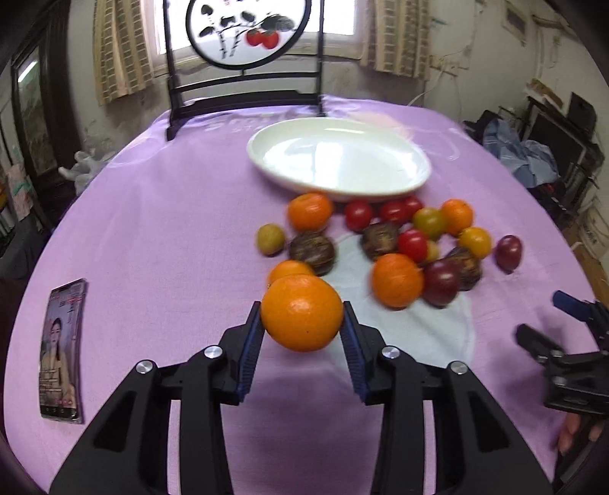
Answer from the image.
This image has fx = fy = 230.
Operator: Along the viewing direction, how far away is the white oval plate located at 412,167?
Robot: 11.8 in
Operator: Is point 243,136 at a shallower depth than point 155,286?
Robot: No
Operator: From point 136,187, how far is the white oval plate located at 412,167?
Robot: 16.4 in
